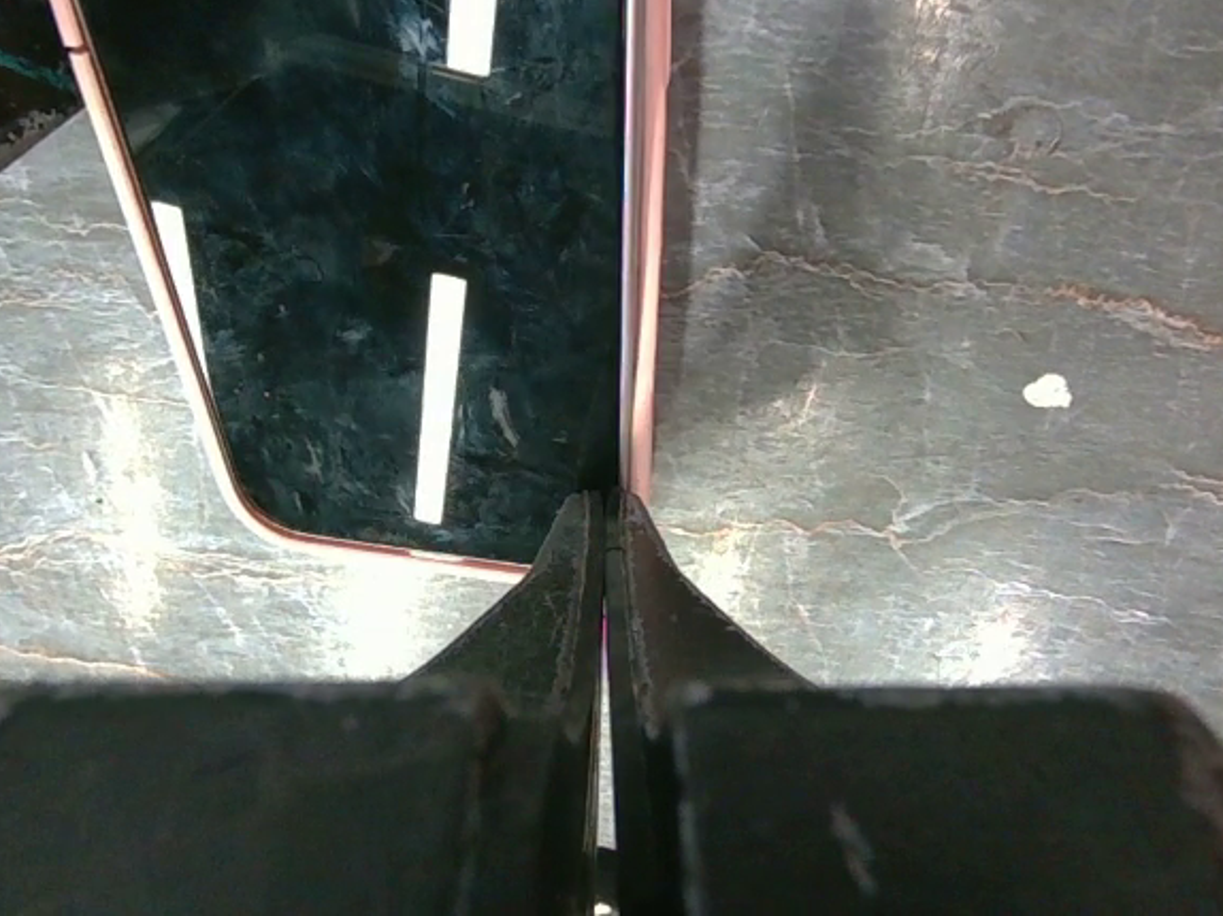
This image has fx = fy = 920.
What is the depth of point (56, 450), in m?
0.18
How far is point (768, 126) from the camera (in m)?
0.13
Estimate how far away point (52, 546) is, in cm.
19.6
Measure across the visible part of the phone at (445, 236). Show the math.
True span ≈ 8.2 cm
Edges: (133, 236), (661, 236)
Span in the image = 661 − 133 = 528 px
